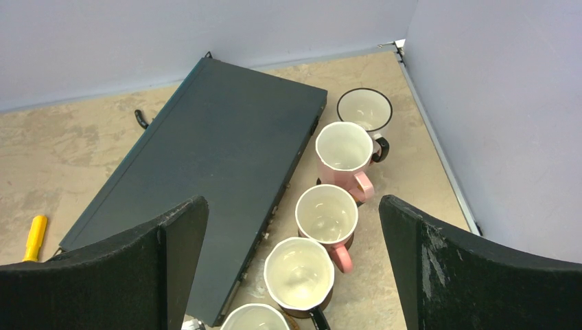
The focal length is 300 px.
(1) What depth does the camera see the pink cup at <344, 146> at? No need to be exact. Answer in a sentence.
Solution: The depth is 0.46 meters.
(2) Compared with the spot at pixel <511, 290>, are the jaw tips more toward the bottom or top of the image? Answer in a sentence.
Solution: The jaw tips are nearer the top of the image than the spot at pixel <511, 290>.
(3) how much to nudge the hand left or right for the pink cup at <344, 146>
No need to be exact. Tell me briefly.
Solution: 0.08 meters right or so.
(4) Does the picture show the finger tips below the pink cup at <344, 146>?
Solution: Yes.
